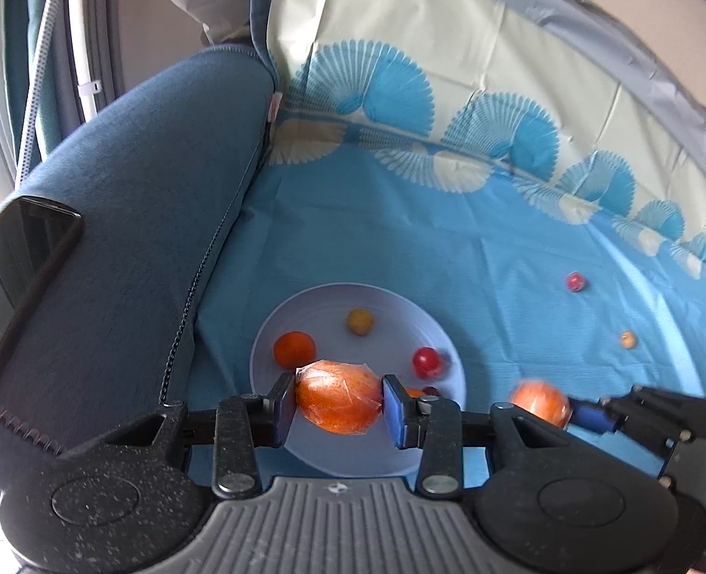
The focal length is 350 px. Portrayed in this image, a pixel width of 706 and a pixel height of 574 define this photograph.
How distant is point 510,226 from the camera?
546 mm

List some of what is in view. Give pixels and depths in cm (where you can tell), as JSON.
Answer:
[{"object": "plate", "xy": [304, 452], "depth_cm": 24.2}, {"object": "dark phone", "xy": [19, 248]}, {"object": "armrest", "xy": [140, 196], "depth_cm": 22.5}, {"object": "wrapped orange", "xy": [338, 403], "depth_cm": 13.0}]

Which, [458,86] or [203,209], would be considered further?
[458,86]

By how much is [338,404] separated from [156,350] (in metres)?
0.168

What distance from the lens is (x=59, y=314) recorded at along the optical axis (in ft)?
0.467

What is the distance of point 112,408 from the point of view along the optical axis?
6.41 inches

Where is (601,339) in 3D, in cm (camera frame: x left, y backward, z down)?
(-37.8, -42.3, 7.5)

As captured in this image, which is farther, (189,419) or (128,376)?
(128,376)

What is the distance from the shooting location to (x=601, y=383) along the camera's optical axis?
37.0 cm

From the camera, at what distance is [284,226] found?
437 millimetres

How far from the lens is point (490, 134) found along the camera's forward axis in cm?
59.1

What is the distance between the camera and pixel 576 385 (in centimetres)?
36.2

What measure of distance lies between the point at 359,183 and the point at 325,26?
0.294m

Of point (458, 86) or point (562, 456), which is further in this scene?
point (458, 86)

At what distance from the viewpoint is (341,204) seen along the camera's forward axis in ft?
1.598

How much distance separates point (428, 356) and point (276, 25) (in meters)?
0.580

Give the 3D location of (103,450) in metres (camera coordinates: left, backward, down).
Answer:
(0.057, -0.057, 0.037)

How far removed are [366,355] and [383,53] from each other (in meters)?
0.501
